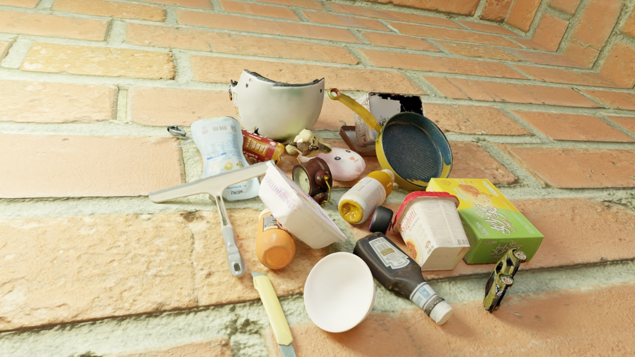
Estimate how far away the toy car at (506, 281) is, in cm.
81.0
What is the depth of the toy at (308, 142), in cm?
101.9
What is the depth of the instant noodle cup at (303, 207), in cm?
80.8
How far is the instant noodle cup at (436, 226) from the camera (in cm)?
86.1
